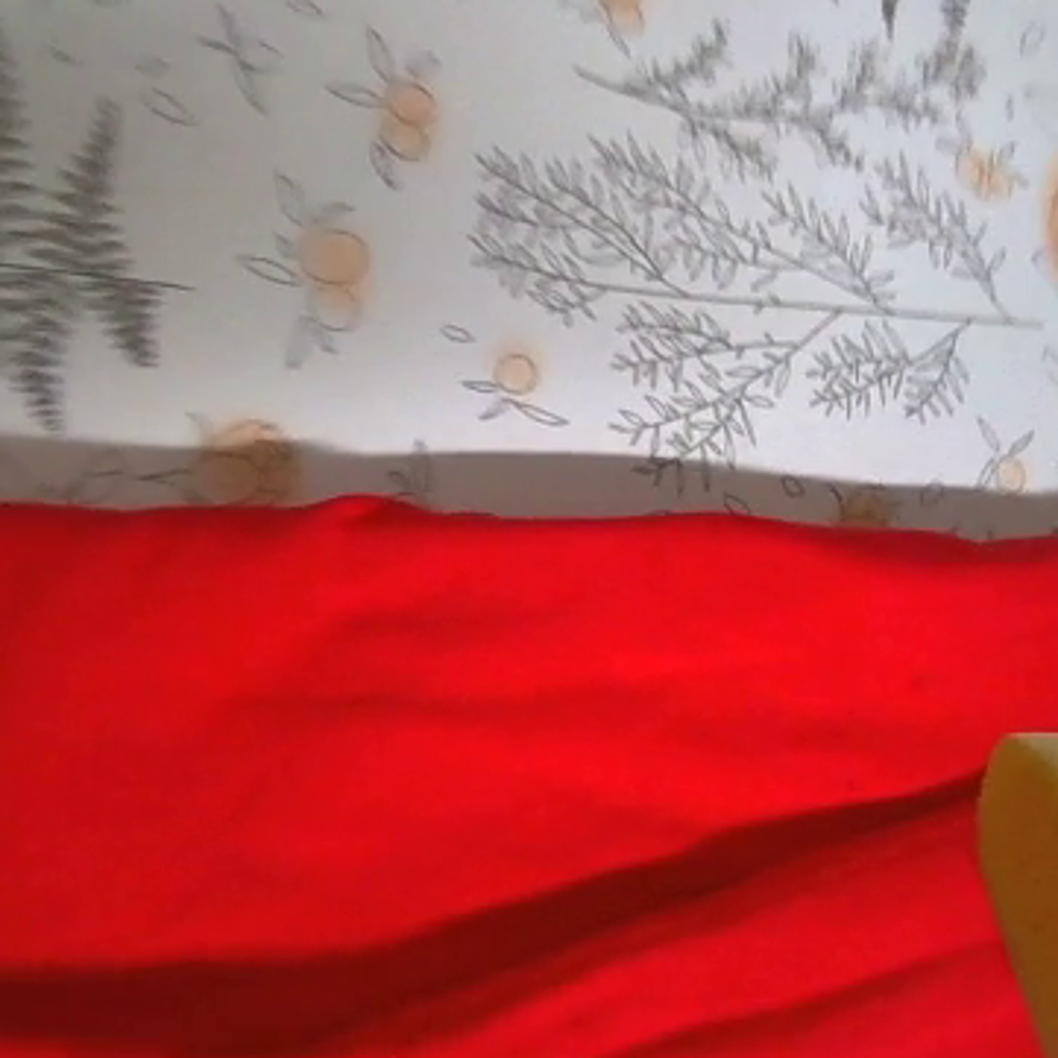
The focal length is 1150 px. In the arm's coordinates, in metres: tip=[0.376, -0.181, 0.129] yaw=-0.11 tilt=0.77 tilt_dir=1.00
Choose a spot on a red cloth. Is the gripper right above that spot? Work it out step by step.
Red cloth: at (361, 786)
Going straight down, the gripper lands at: (219, 717)
Gap right in the image ~ 0.025 m
Gap up in the image ~ -0.012 m
Image right, in the arm's axes = (cos(yaw), sin(yaw)) = (cos(-0.11), sin(-0.11)) = (0.994, -0.110)
Image up, in the arm's axes = (-sin(yaw), cos(yaw)) = (0.110, 0.994)
Move = gap right * image right + gap up * image up = 0.025 * (0.994, -0.110) + (-0.012) * (0.110, 0.994) = (0.024, -0.015) m
Goal = tip + move = (0.376, -0.181) + (0.024, -0.015) = (0.400, -0.196) m
Length of the move = sqrt(0.024**2 + (-0.015)**2) = 0.028 m
Lined up (within 0.02 m)? 0.028 >= 0.02, so no
